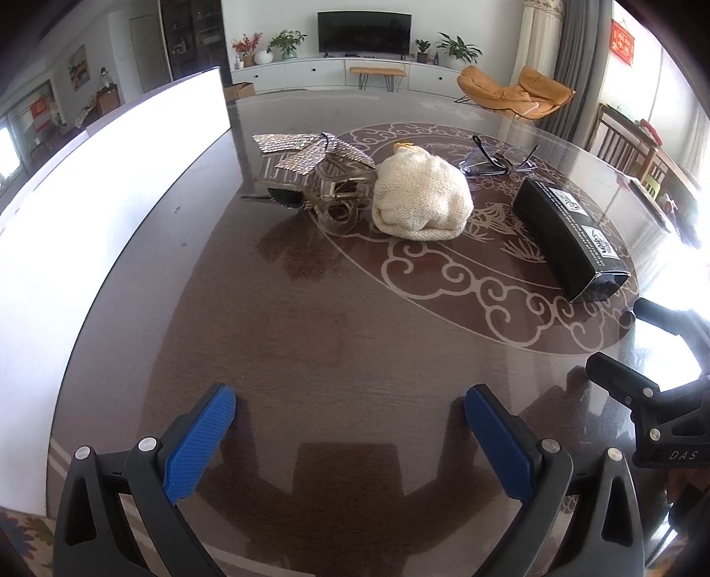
3D distance between pixel 488,298 and pixel 263,448	14.3 centimetres
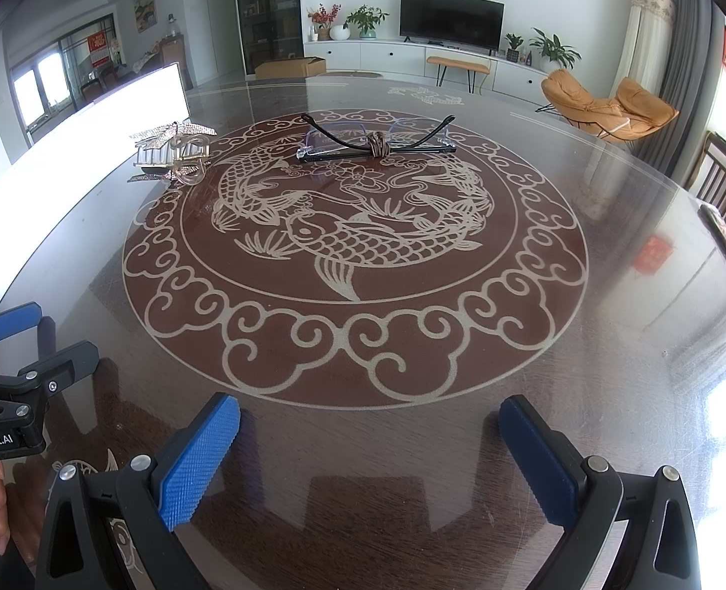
3D distance between pixel 365,571 and pixel 302,437	5.8 centimetres
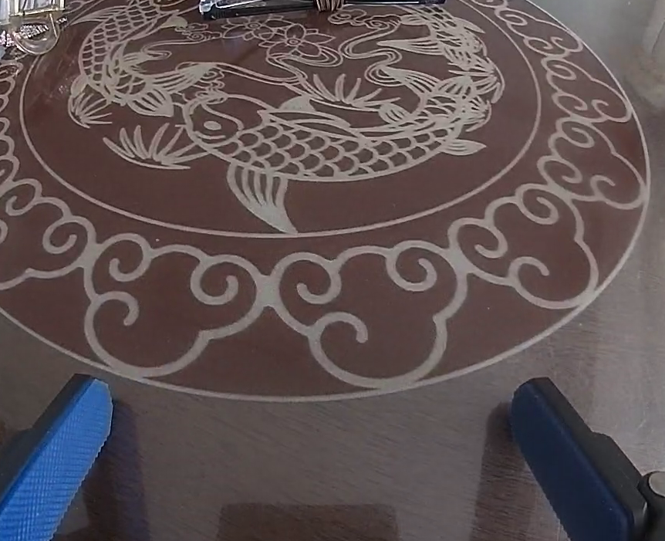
3D distance between pixel 531,38 and pixel 383,257	17.8 centimetres
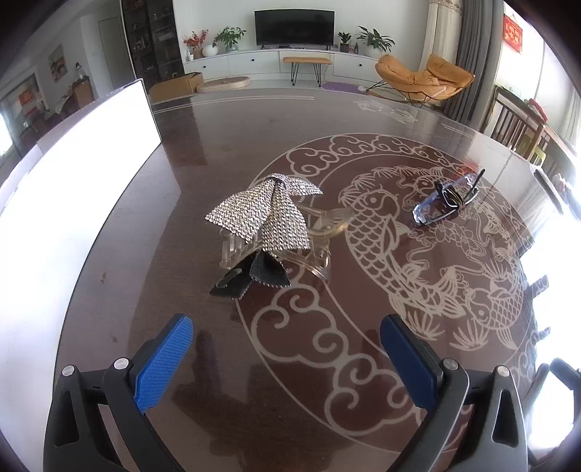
3D distance between pixel 434,166 and pixel 326,396	25.6 centimetres
